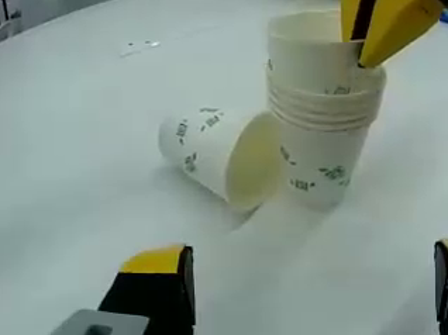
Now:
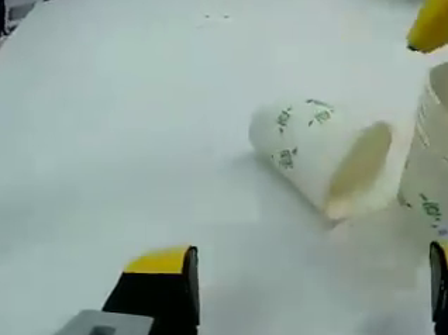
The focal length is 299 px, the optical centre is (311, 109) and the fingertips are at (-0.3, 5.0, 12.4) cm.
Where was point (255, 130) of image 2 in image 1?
[163, 144]
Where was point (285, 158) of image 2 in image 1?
[189, 163]
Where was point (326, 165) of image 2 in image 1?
[220, 163]
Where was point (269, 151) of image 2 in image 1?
[179, 160]
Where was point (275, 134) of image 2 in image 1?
[177, 144]
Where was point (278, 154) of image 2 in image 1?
[183, 161]
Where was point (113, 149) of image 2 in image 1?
[57, 181]
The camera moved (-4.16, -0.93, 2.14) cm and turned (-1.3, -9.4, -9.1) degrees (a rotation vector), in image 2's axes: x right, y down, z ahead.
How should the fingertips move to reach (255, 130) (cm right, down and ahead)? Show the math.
Same point in image 1: (163, 144)
Lens distortion: too large to triangulate
Depth by eye ≈ 21.4 cm
Right of the camera = (x - centre x) * depth / focal length = (255 - 311) * 21.4 / 299 = -4.0 cm
Down from the camera = (y - centre y) * depth / focal length = (130 - 109) * 21.4 / 299 = 1.5 cm
From the fingertips = (right, down, depth) - fingertips = (-4.0, 1.5, 21.4) - (-0.3, 5.0, 12.4) = (-3.7, -3.5, 9.0) cm
If I closed now, would that point be between the fingertips? no
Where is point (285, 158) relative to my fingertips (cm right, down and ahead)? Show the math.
Same point in image 1: (189, 163)
Lens distortion: too large to triangulate
Depth by eye ≈ 19.4 cm
Right of the camera = (x - centre x) * depth / focal length = (285 - 311) * 19.4 / 299 = -1.7 cm
Down from the camera = (y - centre y) * depth / focal length = (158 - 109) * 19.4 / 299 = 3.2 cm
From the fingertips = (right, down, depth) - fingertips = (-1.7, 3.2, 19.4) - (-0.3, 5.0, 12.4) = (-1.4, -1.8, 7.0) cm
If I closed now, would that point be between the fingertips? no
